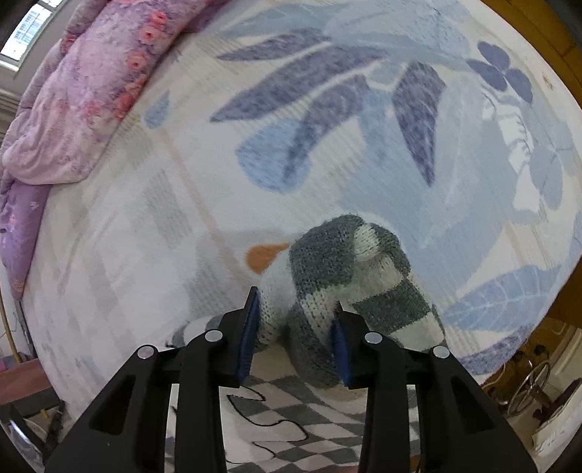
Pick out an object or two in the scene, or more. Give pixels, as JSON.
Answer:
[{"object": "sweater", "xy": [347, 269]}]

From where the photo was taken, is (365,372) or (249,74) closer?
(365,372)

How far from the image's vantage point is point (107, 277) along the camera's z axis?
0.924 ft

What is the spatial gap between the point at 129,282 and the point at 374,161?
0.364m

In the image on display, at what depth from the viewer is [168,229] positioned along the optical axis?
26.7cm

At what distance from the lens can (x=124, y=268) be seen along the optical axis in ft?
0.905

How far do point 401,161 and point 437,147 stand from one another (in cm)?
5.4

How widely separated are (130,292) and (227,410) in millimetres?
218

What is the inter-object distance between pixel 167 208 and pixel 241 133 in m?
0.135

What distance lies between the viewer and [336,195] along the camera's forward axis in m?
0.231

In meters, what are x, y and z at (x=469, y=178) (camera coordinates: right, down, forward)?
(0.208, -0.068, 0.202)

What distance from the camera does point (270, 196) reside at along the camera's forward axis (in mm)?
243

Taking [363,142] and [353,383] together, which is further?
[363,142]

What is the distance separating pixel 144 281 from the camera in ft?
0.886

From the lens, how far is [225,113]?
259 millimetres

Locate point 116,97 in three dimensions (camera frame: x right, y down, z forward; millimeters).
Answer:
(-289, -231, 242)

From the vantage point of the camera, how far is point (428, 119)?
213 millimetres

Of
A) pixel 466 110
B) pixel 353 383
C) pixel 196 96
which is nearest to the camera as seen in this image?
pixel 353 383
